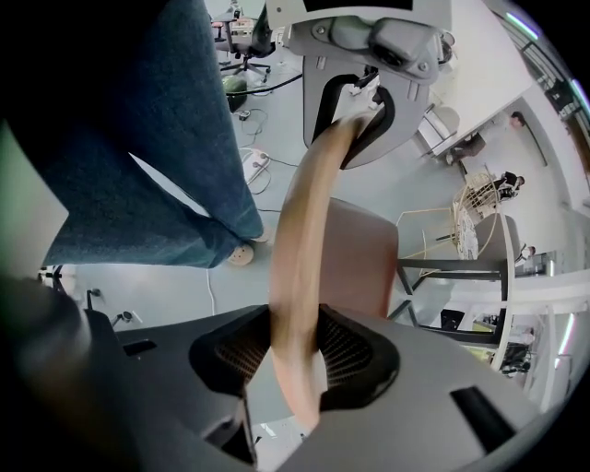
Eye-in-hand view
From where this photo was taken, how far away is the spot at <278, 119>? 0.916 m
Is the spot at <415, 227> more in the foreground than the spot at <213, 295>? Nope
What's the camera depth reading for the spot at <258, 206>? 0.768 m
